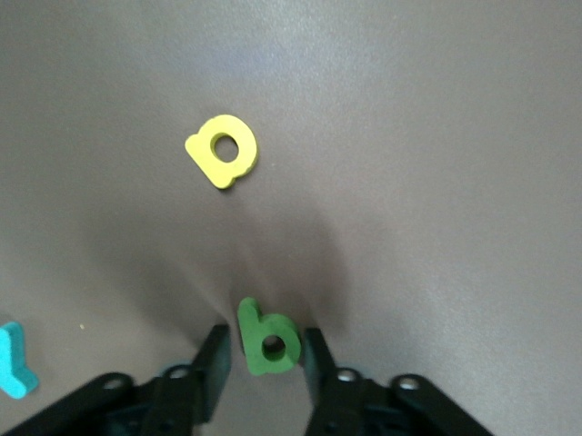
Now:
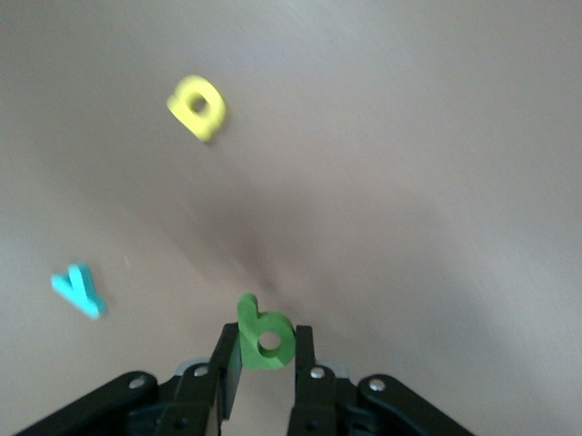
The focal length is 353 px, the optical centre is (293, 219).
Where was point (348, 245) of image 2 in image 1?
[378, 343]
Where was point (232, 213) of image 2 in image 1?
[240, 285]
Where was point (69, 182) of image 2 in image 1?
[18, 210]
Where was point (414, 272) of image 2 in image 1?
[448, 383]
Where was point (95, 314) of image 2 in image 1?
[20, 392]
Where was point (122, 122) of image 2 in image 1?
[112, 146]
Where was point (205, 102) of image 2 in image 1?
[232, 144]
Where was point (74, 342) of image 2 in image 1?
out of view
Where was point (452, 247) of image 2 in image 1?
[495, 360]
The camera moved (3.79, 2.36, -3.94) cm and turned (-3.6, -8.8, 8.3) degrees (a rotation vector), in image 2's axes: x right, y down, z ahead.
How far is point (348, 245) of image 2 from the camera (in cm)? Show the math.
Match in image 1: (378, 343)
Lens distortion: small
With the camera's turn undone = (378, 343) rotated by (3.6, 8.8, -8.3) degrees = (452, 307)
Disparity in x = 452 - 348 = 104 px
Pixels from centre = 452 - 293 = 159 px
Depth = (focal length * move right - pixels from centre * move ahead) / disparity = (353 * 3.79 - 159 * (-3.94)) / 104 = (1337.87 - (-626.46)) / 104 = 1964.33 / 104 = 18.9 cm
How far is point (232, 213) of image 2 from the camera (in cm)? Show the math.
Match in image 1: (240, 285)
Lens distortion: small
With the camera's turn undone = (240, 285) rotated by (3.6, 8.8, -8.3) degrees = (303, 265)
Disparity in x = 303 - 232 = 71 px
Pixels from centre = 303 - 293 = 10 px
Depth = (focal length * move right - pixels from centre * move ahead) / disparity = (353 * 3.79 - 10 * (-3.94)) / 71 = (1337.87 - (-39.4)) / 71 = 1377.27 / 71 = 19.4 cm
